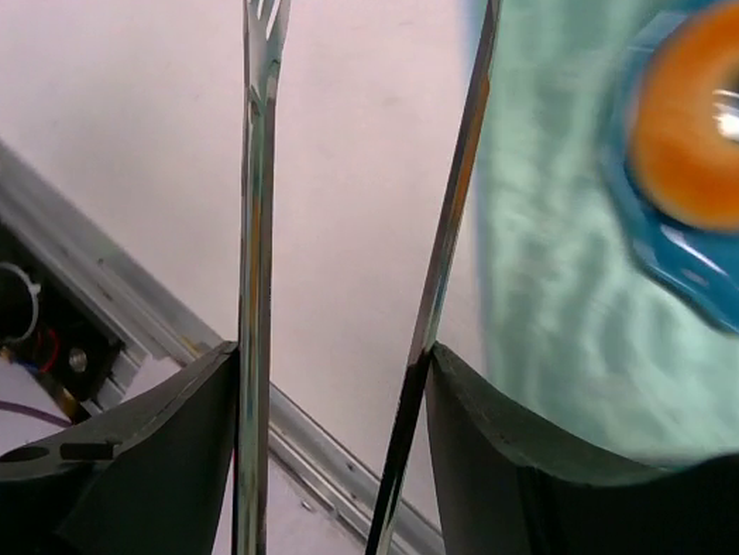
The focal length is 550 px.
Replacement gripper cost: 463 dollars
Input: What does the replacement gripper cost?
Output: 463 dollars
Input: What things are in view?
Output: Gripper fingers, white surface, metal rail, green sheet, round orange item on blue, wires
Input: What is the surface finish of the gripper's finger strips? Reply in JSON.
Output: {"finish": "shiny, reflective"}
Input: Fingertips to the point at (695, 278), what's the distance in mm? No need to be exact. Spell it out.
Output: two hundred six millimetres
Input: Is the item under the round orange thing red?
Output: No, it's blue.
